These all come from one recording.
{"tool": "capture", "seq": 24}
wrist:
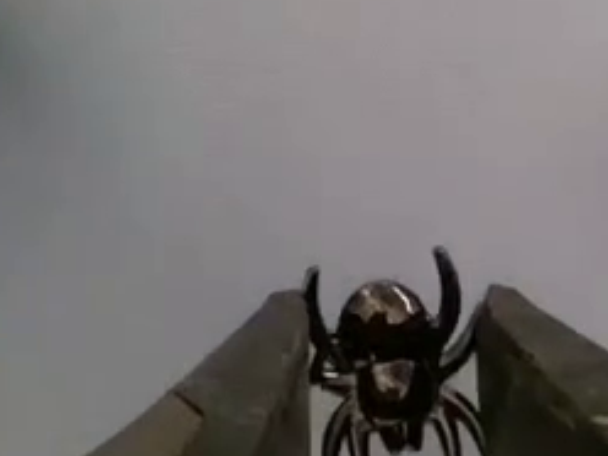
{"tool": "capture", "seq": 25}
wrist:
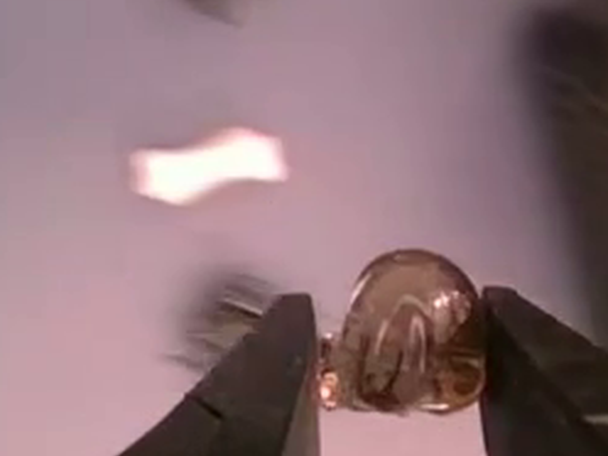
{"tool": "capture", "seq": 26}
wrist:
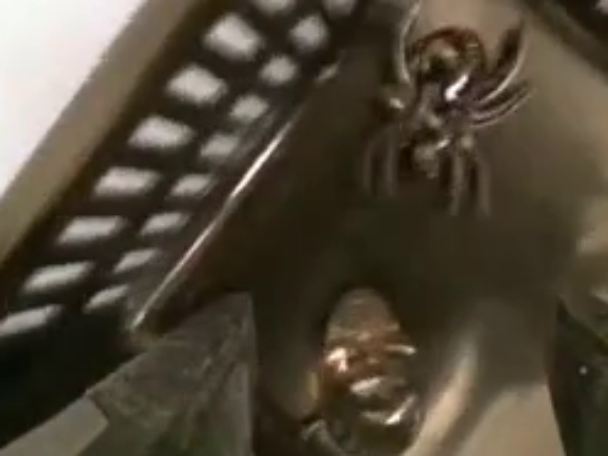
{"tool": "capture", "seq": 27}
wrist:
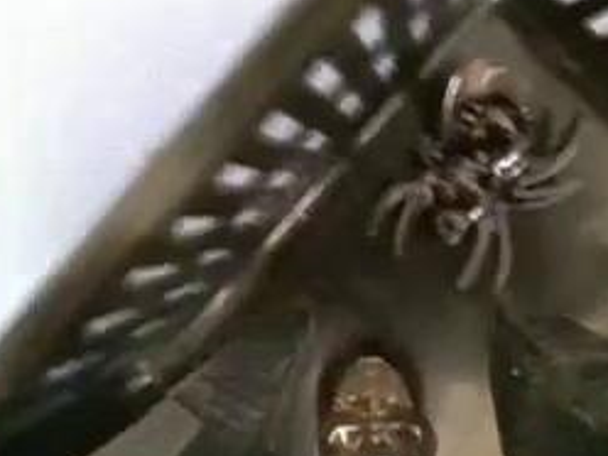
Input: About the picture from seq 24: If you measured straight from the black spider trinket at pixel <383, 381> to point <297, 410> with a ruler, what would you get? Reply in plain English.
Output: The distance from the black spider trinket at pixel <383, 381> to point <297, 410> is 3.0 centimetres.
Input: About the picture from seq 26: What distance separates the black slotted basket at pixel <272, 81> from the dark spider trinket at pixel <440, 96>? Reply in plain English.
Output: The Euclidean distance from the black slotted basket at pixel <272, 81> to the dark spider trinket at pixel <440, 96> measures 2.9 centimetres.
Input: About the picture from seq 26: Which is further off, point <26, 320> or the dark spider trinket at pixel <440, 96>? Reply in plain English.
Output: In terms of distance to the camera, between point <26, 320> and the dark spider trinket at pixel <440, 96> the larger belongs to the dark spider trinket at pixel <440, 96>.
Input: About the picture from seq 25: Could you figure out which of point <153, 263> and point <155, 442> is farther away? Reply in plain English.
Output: Comparing point <153, 263> with point <155, 442>, the object at greater depth is point <153, 263>.
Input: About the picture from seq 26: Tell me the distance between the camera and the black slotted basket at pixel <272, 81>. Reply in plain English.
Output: The depth of the black slotted basket at pixel <272, 81> is 11.3 centimetres.
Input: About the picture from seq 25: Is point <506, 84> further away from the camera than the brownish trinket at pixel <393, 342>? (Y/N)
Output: Y
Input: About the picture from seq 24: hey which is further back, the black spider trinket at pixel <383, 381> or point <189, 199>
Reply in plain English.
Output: Of the black spider trinket at pixel <383, 381> and point <189, 199>, the one farther from the camera is point <189, 199>.
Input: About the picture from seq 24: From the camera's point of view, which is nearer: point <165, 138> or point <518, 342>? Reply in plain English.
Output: Looking at point <165, 138> and point <518, 342>, the camera sits closer to point <518, 342>.
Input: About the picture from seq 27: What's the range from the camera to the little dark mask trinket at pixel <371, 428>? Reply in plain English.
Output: The little dark mask trinket at pixel <371, 428> sits 12.6 centimetres from the camera.
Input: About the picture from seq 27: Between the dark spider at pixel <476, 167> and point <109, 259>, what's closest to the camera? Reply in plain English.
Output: Of the two, the dark spider at pixel <476, 167> and point <109, 259>, the one nearest the camera is point <109, 259>.
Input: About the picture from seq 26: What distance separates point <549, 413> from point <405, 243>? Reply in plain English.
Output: The Euclidean distance from point <549, 413> to point <405, 243> measures 3.8 centimetres.
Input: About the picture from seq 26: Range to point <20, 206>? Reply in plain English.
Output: From where the picture was taken, point <20, 206> is about 8.0 centimetres away.
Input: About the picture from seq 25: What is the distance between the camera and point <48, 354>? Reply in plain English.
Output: By my estimate, point <48, 354> is 16.8 centimetres from the camera.
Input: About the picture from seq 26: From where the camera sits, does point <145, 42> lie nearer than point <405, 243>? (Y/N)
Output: Y
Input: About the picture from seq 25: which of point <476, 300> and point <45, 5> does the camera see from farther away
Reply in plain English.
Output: Between point <476, 300> and point <45, 5>, the object deeper in the scene is point <45, 5>.
